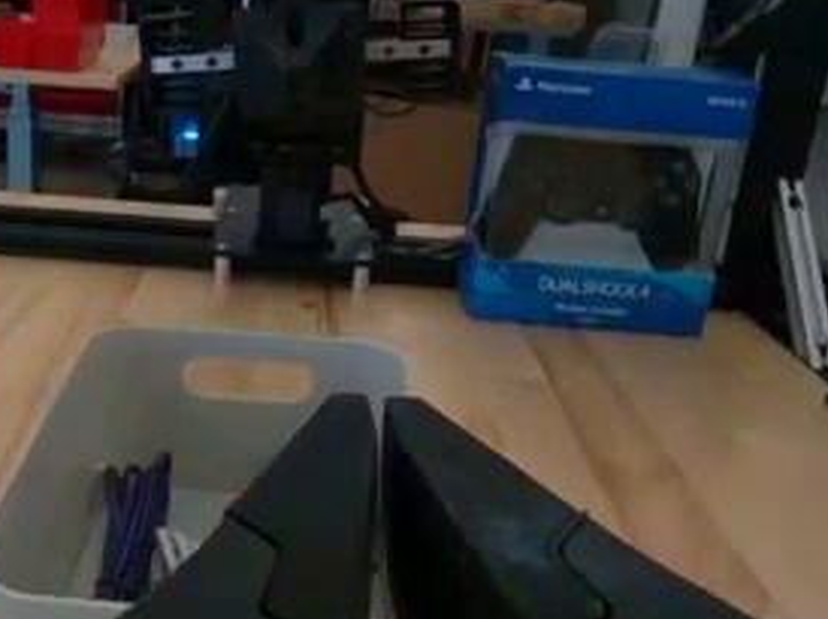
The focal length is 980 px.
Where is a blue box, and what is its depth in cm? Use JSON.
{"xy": [614, 137], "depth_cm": 68.8}
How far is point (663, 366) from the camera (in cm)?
66.9
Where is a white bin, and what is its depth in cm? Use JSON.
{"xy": [131, 412], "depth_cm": 44.4}
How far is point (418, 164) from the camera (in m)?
2.349
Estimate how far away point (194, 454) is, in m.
0.457
